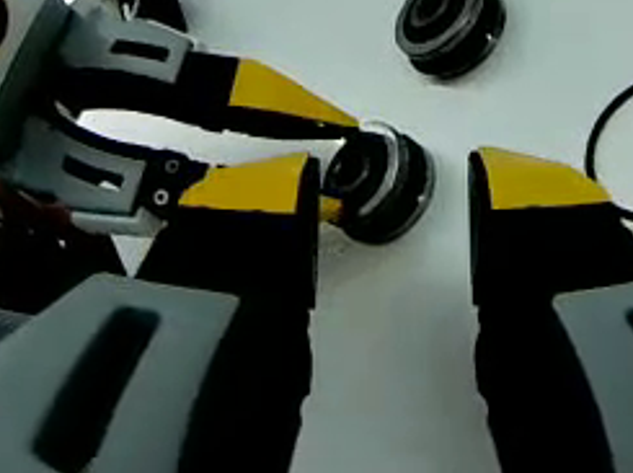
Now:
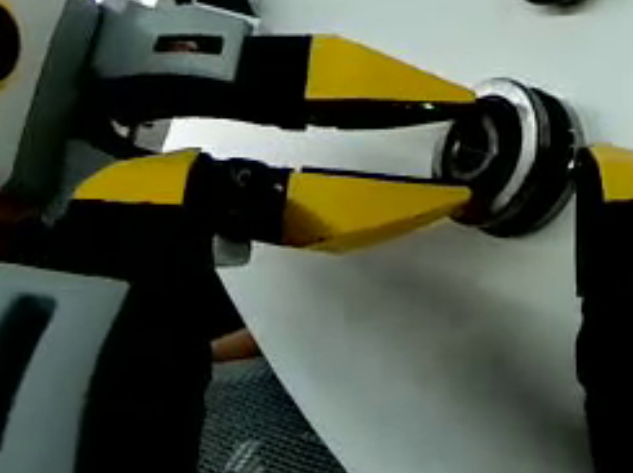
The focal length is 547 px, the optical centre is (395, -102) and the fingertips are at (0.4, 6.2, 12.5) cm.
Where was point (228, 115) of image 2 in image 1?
[163, 112]
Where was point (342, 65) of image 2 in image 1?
[260, 85]
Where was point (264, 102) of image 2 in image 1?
[192, 104]
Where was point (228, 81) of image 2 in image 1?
[168, 83]
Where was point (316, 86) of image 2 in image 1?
[237, 97]
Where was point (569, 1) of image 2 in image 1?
[446, 75]
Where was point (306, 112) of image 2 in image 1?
[224, 118]
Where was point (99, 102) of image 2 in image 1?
[54, 83]
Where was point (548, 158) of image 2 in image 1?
[404, 188]
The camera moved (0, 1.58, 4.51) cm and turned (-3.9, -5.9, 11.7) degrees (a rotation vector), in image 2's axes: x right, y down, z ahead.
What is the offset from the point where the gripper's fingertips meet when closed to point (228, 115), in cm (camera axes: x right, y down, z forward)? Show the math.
In image 1: (163, 112)
Lens distortion: too large to triangulate
Depth by eye ≈ 15.1 cm
Right of the camera ≈ -5.0 cm
Down from the camera ≈ 6.5 cm
Offset = (right, down, depth) - fingertips = (-5.0, 6.5, 15.1) - (0.4, 6.2, 12.5) = (-5.4, 0.3, 2.6) cm
Is that point where the fingertips would close? no
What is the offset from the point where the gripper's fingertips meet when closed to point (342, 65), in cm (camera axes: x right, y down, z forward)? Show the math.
In image 1: (260, 85)
Lens distortion: too large to triangulate
Depth by eye ≈ 14.5 cm
Right of the camera ≈ -1.5 cm
Down from the camera ≈ 4.6 cm
Offset = (right, down, depth) - fingertips = (-1.5, 4.6, 14.5) - (0.4, 6.2, 12.5) = (-1.9, -1.6, 2.0) cm
Is that point where the fingertips would close? no
